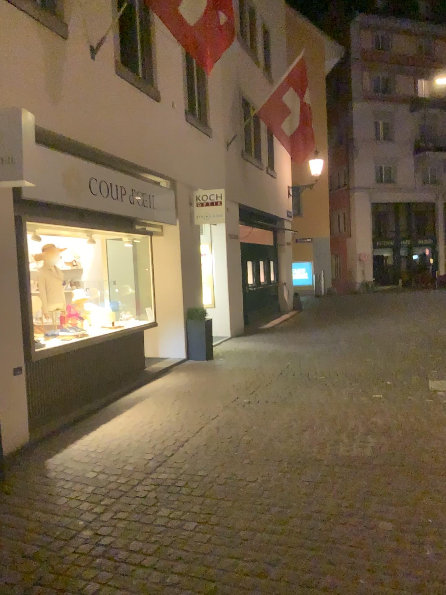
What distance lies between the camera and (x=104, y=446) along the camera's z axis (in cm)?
453

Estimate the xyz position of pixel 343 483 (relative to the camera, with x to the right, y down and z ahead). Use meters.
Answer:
(0.86, 1.36, 3.49)

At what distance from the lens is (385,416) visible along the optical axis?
4.78m

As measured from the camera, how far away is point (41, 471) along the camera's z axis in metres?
4.04

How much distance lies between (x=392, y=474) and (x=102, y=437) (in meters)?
2.67

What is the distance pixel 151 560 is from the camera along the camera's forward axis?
110 inches

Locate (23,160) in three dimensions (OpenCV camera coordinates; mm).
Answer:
(-1614, -1060, 4004)

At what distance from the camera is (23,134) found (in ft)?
13.1

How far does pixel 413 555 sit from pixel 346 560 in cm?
35

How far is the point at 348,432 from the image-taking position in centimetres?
446

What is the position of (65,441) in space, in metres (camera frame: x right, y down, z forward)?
(-1.48, 1.42, 4.64)

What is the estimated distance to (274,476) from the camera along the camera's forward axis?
3.70 m

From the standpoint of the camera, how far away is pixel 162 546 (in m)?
2.93

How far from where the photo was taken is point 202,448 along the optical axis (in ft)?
14.4

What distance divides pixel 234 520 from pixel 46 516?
132 cm
